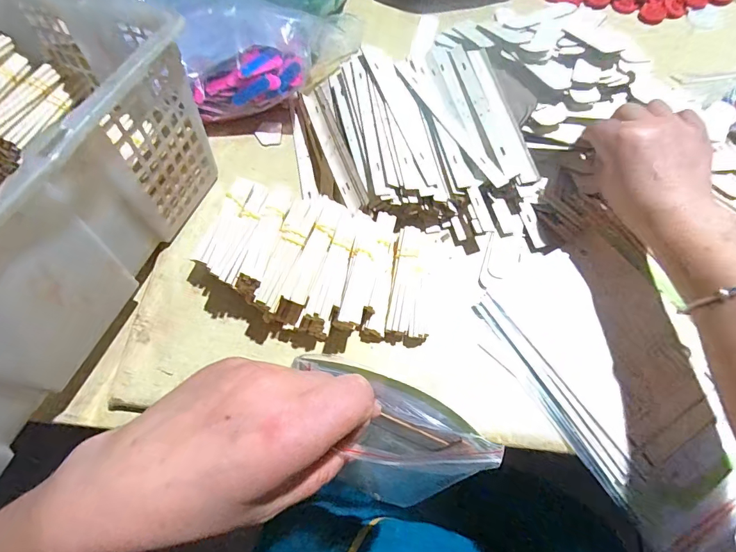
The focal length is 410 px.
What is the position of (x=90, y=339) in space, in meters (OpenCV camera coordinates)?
(-0.248, 0.057, 0.367)

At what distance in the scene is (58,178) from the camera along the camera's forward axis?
280 mm

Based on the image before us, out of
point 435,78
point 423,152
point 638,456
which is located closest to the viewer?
point 638,456

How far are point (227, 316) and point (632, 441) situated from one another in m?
0.37

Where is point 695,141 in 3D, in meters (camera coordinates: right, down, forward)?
(0.267, -0.110, 0.333)

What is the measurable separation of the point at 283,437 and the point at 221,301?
254mm

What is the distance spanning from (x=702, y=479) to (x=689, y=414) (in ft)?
0.16

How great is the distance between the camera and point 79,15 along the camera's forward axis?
36.2cm

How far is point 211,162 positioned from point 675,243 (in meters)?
0.44

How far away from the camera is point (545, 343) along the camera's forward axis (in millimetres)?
372

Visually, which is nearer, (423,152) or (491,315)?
(491,315)

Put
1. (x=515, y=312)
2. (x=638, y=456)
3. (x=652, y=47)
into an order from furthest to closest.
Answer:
(x=652, y=47)
(x=515, y=312)
(x=638, y=456)

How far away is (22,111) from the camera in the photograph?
15.67 inches

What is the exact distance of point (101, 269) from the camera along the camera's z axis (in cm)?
35.5

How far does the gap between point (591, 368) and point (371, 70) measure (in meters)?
0.38

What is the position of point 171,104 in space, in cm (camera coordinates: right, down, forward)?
(-17.3, -15.2, 36.2)

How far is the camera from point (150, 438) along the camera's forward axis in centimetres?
18.7

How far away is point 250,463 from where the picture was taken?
6.97 inches

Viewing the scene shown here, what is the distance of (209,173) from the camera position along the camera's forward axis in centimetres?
45.0

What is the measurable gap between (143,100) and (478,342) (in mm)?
351

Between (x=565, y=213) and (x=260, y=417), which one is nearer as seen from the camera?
(x=260, y=417)

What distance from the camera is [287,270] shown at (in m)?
0.36

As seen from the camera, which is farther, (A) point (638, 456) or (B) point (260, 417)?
(A) point (638, 456)
